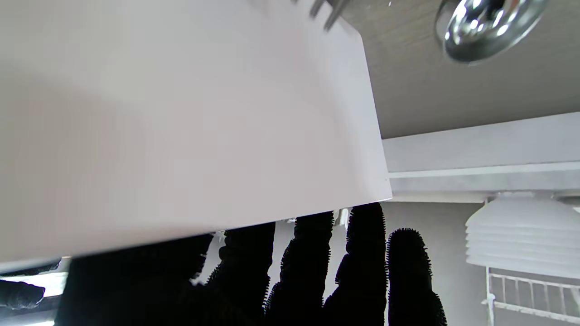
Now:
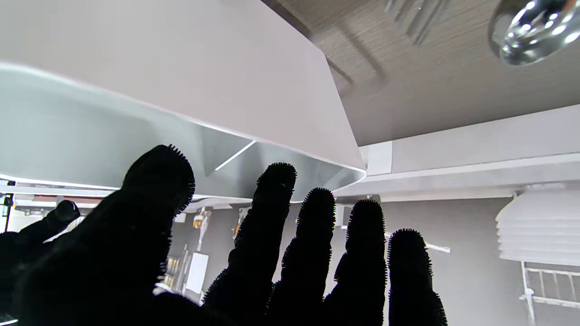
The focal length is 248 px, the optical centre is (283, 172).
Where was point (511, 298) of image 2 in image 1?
[474, 302]
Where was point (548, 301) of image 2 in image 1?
[508, 307]
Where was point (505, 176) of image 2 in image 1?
[478, 182]
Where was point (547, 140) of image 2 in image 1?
[521, 149]
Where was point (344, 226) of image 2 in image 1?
hidden
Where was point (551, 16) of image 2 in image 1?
[497, 13]
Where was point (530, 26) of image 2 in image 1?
[477, 22]
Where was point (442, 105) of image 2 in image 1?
[421, 107]
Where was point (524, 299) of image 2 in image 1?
[486, 304]
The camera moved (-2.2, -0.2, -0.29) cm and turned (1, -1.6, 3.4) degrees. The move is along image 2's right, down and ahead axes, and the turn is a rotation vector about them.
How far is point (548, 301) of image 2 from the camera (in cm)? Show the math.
In image 1: (508, 307)
Lens distortion: too large to triangulate
Depth ≈ 24.2 cm
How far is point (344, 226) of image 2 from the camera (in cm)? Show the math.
In image 1: hidden, so can't triangulate
Depth ≈ 41.8 cm
